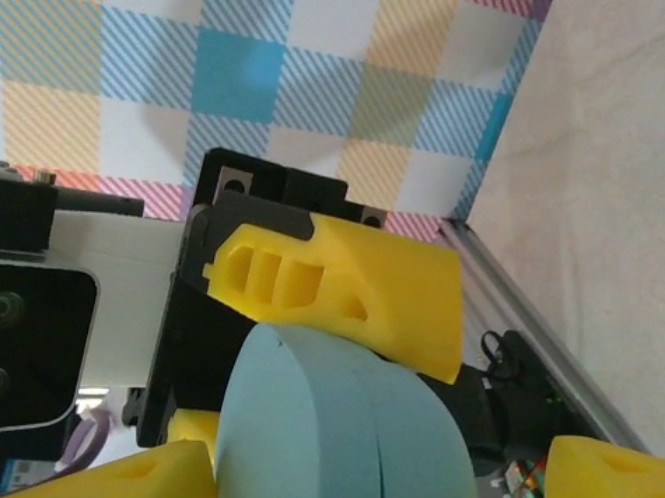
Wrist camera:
**Quick one: depth of the surface at (401,165)?**
roughly 68.2 centimeters

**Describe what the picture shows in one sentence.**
A close-up view shows a rounded pale blue object in front of black and white robotic equipment with yellow fingers, with a colourful checked fabric behind it.

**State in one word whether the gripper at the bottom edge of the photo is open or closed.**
Open

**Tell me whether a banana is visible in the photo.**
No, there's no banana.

**Tell me how far it is between the point at (347,481) and the surface at (319,300).**
roughly 4.1 centimeters

**Tell me how far into the scene the point at (347,481) sits, measured from the camera.**
roughly 6.8 centimeters

**How far away from the viewer does the surface at (472,102) sit?**
roughly 65.8 centimeters

